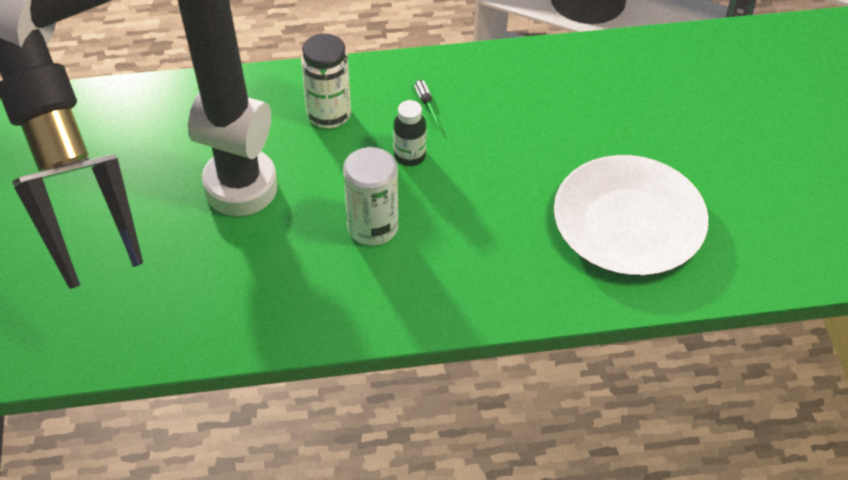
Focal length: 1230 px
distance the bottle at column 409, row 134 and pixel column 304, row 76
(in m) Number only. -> 0.16
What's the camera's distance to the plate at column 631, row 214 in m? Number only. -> 1.61
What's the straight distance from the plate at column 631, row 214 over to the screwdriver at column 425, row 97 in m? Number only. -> 0.34
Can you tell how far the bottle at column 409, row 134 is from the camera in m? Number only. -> 1.61
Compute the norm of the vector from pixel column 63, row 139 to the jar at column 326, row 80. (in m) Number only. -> 0.42
